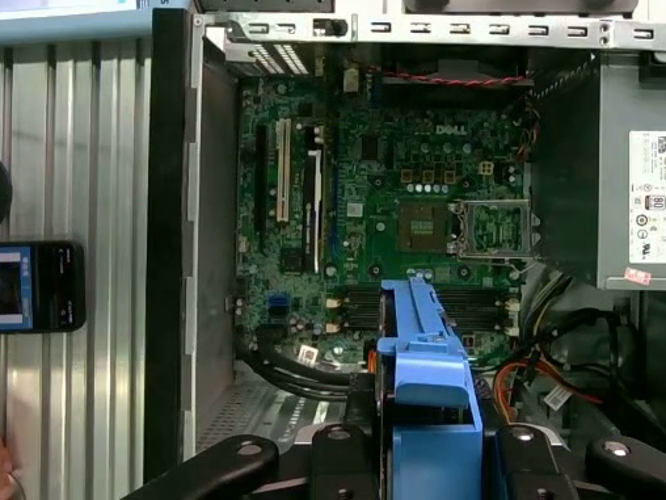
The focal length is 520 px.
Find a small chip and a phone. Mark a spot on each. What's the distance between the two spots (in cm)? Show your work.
Small chip: at (353, 208), depth ≈ 44.3 cm
Phone: at (26, 284), depth ≈ 44.7 cm
Gap across the image ≈ 29.3 cm
Depth gap = 44.7 - 44.3 = 0.4 cm
Distance = √(gap across the image² + depth gap²) = √(29.3² + 0.4²) = 29.3 cm
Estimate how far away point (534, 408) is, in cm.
39.5
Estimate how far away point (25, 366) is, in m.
0.461
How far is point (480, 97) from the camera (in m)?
0.421
